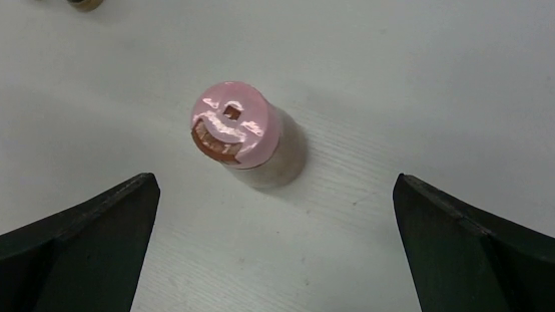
Input: Please find the distance between the bottle seen at (246, 133) and the gripper's fingertips. [centimetres] Tell me briefly.
Output: 7.1 centimeters from the fingertips.
